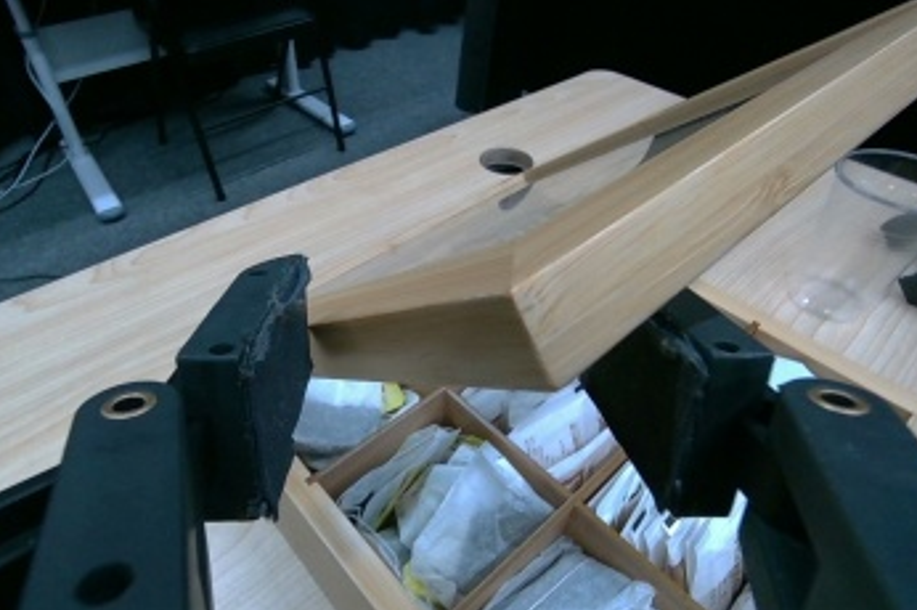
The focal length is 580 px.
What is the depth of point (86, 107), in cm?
196.0
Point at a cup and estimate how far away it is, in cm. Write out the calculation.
Location: (867, 237)
Opposite edges: (830, 190), (907, 267)
Apparent size = √((907 - 830)² + (267 - 190)²) = 109 px
Actual size ≈ 6.3 cm
Depth = focal length · actual size / apparent size = 580 · 6.3 / 109 = 33.5 cm
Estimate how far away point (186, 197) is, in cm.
170.7
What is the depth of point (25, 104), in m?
1.855
